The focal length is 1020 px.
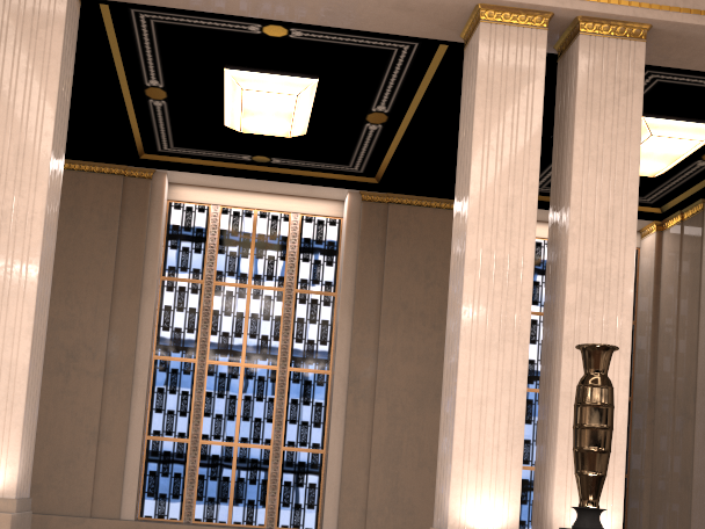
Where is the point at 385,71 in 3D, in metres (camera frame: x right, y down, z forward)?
(0.40, -2.32, 12.85)

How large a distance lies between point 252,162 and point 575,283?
7.67m

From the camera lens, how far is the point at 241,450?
16.7m

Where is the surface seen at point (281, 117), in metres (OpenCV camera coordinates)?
(-0.96, -1.94, 14.05)

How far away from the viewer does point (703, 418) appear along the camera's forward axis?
50.4 feet

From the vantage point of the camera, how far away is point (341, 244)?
17.6 m

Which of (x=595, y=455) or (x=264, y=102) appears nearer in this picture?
(x=595, y=455)

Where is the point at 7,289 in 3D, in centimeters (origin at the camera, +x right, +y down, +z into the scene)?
(-323, 23, 955)

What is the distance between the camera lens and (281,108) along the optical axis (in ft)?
45.0

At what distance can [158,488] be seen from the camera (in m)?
16.4

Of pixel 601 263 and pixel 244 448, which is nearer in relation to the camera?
pixel 601 263

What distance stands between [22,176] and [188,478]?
7.97 m

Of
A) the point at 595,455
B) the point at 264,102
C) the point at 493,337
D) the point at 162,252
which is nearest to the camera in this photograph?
the point at 595,455

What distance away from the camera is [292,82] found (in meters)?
13.1

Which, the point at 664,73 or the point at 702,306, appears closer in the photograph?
the point at 664,73

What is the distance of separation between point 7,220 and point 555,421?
562 cm

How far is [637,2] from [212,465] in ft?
32.1

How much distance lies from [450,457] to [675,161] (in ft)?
22.5

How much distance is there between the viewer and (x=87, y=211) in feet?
54.3

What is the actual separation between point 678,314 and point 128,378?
893 centimetres

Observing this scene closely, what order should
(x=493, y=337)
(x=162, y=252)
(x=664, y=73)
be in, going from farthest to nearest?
(x=162, y=252) > (x=664, y=73) > (x=493, y=337)

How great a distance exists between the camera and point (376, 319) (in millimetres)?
16815

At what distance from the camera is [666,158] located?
47.7 ft
